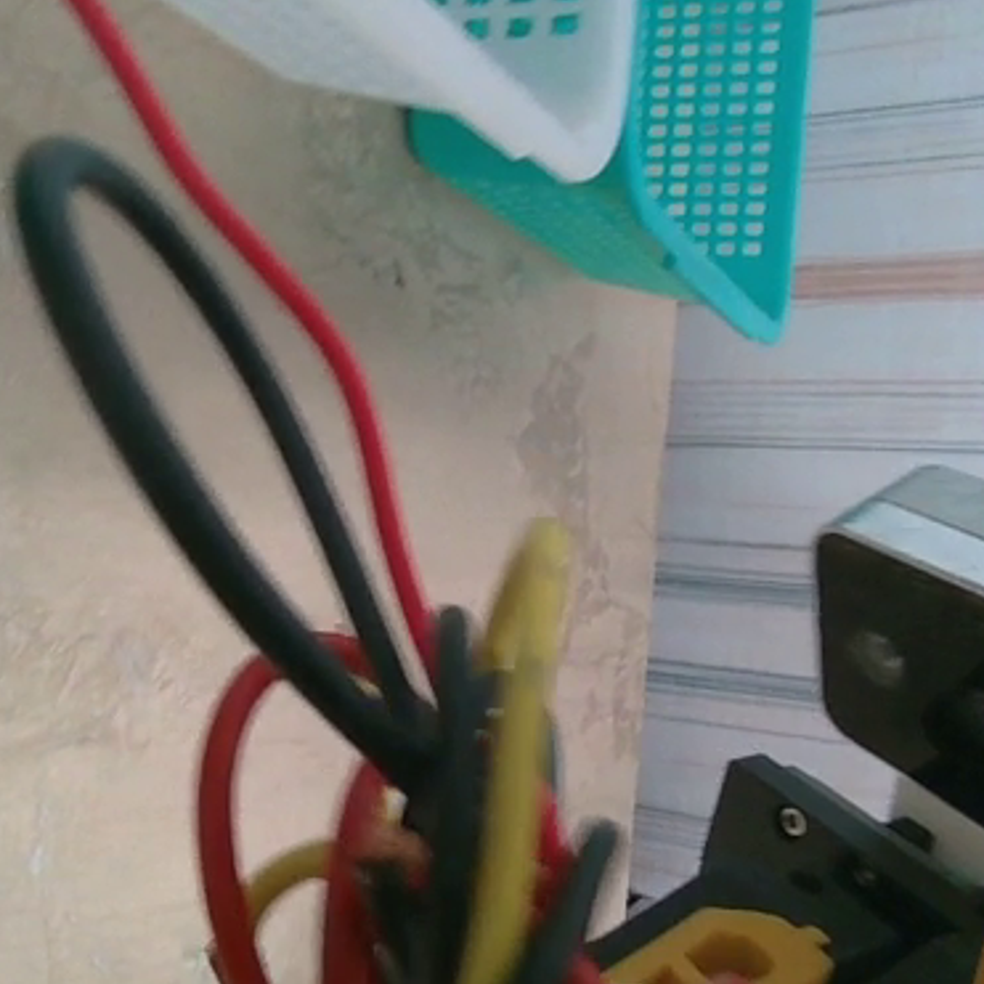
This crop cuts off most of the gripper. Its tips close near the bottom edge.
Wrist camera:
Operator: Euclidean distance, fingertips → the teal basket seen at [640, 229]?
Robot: Around 316 mm, I'd say.
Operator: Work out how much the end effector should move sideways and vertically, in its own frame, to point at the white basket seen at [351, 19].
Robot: Go 24 mm left and 85 mm up.
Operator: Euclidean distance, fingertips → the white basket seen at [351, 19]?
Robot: Around 185 mm, I'd say.
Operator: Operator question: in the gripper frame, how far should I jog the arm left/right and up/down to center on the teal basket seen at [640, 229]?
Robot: Shift 59 mm right and 29 mm up.
